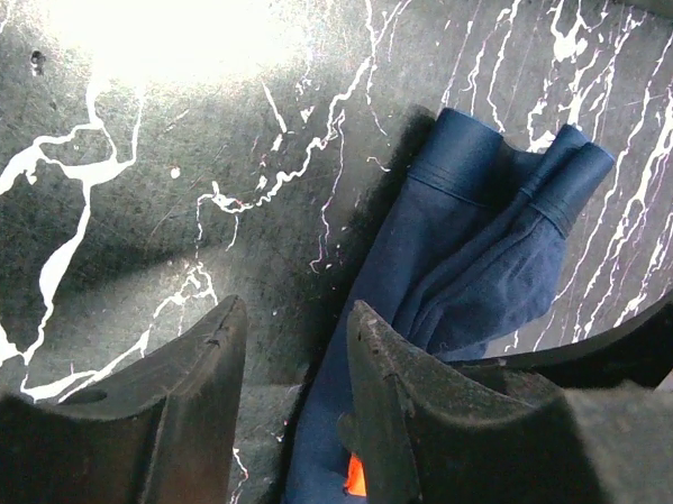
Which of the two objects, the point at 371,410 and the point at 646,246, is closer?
the point at 371,410

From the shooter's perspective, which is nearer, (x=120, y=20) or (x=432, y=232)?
(x=120, y=20)

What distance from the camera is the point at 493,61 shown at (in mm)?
218

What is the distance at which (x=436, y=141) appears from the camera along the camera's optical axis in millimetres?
199

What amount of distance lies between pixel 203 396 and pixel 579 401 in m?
0.068

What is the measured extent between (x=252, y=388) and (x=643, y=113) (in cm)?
27.5

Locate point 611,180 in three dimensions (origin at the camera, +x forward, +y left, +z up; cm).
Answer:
(30.4, -16.6, 4.3)

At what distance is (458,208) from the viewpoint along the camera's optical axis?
0.205 meters

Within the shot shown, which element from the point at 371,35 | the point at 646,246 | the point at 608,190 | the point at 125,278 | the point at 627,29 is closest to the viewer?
the point at 125,278

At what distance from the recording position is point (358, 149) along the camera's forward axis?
193 millimetres

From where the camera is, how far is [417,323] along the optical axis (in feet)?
0.689

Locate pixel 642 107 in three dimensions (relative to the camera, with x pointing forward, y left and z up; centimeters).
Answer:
(29.6, -17.9, 8.5)

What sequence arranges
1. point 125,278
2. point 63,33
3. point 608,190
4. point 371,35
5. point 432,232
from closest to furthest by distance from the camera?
point 63,33, point 125,278, point 371,35, point 432,232, point 608,190

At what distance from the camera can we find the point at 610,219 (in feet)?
1.045

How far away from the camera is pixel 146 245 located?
15.8 cm

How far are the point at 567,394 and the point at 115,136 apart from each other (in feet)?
0.466

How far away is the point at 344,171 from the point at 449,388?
124mm

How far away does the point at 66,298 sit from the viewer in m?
0.149

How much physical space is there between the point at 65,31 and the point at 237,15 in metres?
0.051

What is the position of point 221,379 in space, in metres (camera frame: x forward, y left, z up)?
(0.107, 0.026, -0.029)

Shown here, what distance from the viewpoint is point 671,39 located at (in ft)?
0.948

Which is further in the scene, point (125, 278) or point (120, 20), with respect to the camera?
point (125, 278)
